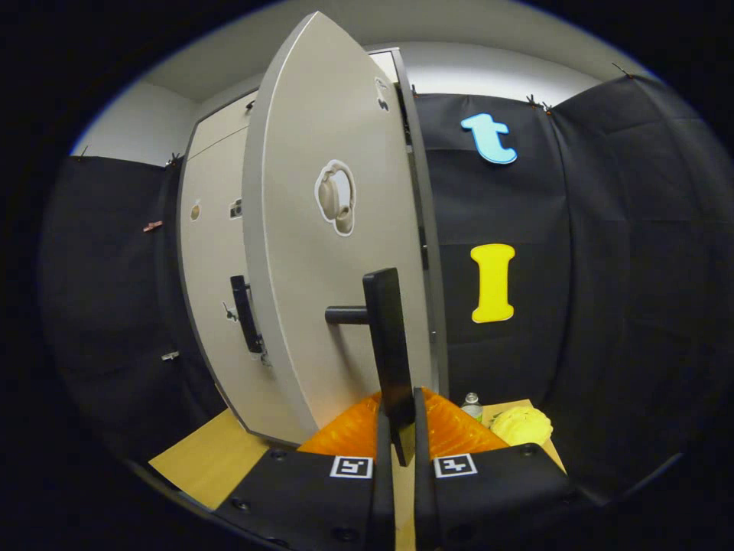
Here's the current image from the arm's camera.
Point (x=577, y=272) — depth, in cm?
63.4

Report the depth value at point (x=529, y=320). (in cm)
72.1

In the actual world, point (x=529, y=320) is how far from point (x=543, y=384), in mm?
372

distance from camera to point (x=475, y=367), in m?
0.775

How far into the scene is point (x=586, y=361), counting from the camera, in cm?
55.9

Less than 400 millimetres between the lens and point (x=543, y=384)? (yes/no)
no

